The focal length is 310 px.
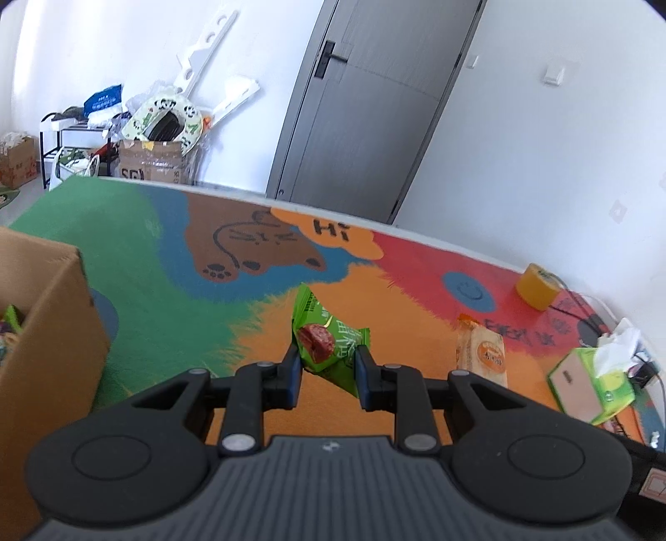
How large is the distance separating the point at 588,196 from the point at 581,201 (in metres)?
0.031

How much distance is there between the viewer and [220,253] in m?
0.315

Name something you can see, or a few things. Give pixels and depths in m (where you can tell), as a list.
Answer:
- colourful mat (175, 300): 0.247 m
- open cardboard box (50, 300)
- green snack packet (321, 333): 0.140 m
- grey door (366, 104): 1.564 m

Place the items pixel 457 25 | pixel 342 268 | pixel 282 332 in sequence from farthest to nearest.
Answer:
1. pixel 457 25
2. pixel 342 268
3. pixel 282 332

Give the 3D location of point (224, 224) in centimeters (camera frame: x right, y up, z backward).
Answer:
(-12.9, 6.5, -35.9)

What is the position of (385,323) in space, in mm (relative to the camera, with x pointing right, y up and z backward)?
(56, -46, -311)

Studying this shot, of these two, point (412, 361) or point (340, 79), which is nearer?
point (412, 361)

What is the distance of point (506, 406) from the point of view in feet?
0.250

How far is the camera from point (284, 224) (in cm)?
40.2

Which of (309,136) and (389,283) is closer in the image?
(389,283)

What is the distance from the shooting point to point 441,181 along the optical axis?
5.061 ft

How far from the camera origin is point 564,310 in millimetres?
500

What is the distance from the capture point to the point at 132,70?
120.9cm

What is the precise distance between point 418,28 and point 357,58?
16.46 inches

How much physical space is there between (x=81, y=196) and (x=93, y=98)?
1.598 meters

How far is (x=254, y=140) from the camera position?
1.618 meters

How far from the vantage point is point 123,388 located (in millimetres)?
169

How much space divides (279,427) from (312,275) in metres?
0.178
